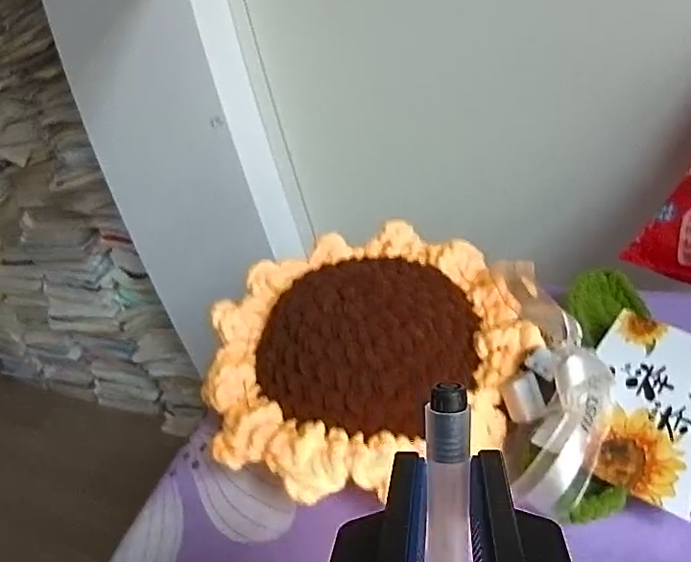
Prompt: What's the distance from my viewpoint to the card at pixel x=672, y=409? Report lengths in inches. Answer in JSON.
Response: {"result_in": 10.4}

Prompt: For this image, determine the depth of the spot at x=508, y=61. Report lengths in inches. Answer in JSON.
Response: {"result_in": 20.5}

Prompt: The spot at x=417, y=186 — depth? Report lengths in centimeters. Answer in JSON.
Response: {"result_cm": 64.2}

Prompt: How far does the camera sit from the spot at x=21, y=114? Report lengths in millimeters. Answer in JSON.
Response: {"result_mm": 879}

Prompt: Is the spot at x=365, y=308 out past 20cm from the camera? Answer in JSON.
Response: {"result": true}

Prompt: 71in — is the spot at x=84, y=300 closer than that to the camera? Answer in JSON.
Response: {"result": true}

